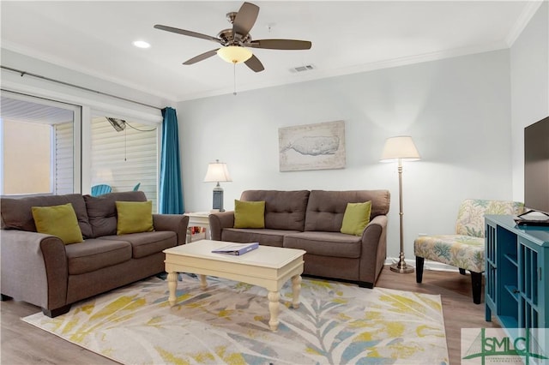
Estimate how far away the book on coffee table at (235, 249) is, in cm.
253.1
